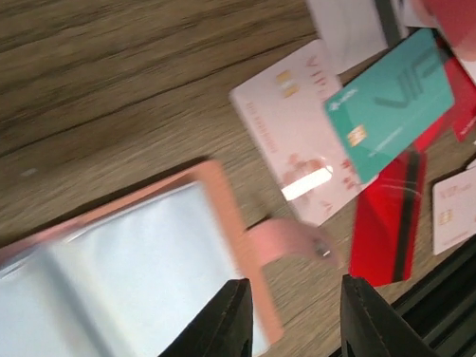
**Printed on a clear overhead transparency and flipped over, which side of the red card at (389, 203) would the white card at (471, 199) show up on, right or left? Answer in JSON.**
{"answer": "left"}

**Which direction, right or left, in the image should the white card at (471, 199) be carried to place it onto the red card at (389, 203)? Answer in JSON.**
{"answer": "left"}

